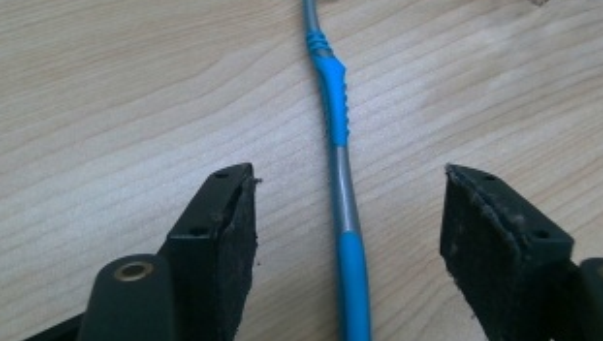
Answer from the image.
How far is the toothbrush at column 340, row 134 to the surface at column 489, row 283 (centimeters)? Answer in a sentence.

Between the toothbrush at column 340, row 134 and the surface at column 489, row 283, the distance is 7.9 cm.

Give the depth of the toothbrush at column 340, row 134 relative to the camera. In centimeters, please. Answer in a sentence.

The camera is separated from the toothbrush at column 340, row 134 by 14.7 cm.

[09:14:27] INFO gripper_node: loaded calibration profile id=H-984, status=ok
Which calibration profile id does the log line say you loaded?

The log line says the calibration profile id is H-984.

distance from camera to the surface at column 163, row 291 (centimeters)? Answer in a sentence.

Along the camera's viewing axis, the surface at column 163, row 291 is 6.4 cm out.

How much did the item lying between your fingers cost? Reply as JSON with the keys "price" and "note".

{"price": null, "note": "The price can't be told from the photo."}

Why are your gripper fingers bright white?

They aren't white; they're black.

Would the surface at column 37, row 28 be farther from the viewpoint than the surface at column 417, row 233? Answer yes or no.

yes

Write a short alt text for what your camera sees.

A thin blue and grey handle lies on a light wood-grain surface between two black gripper fingers.

